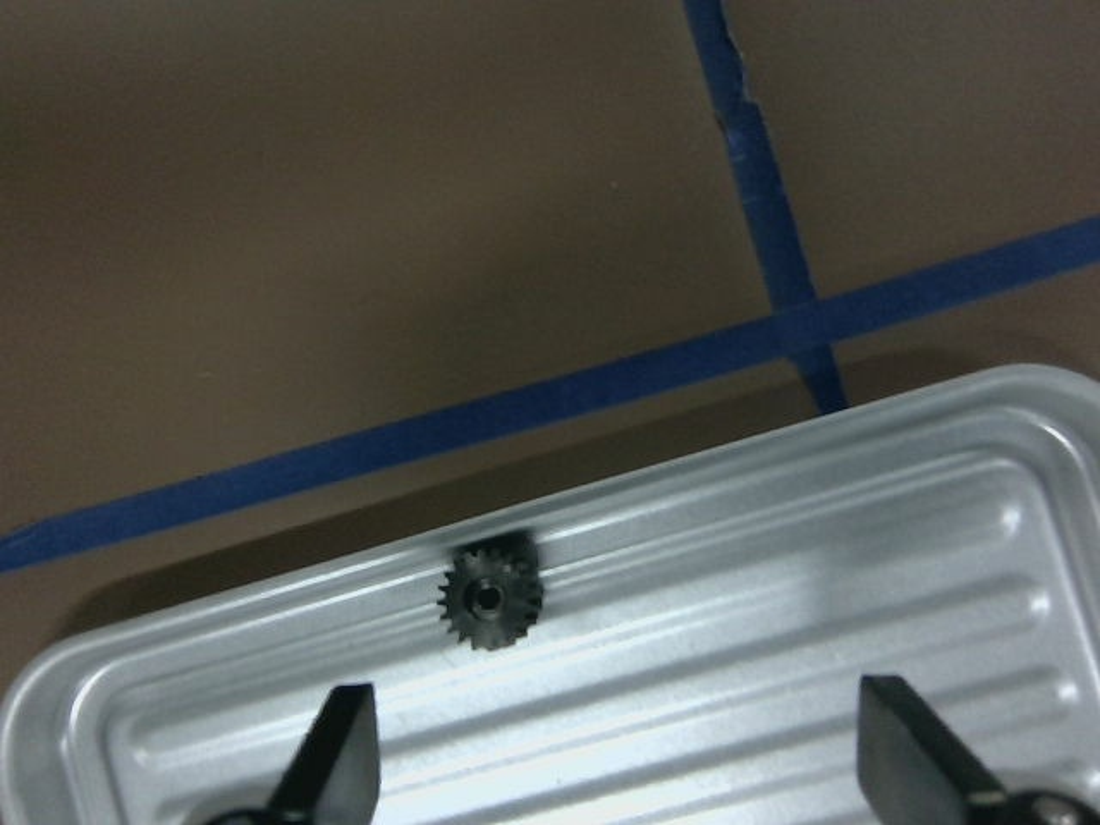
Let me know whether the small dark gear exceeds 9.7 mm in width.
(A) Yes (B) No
(A)
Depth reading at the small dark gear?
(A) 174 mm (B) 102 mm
(A)
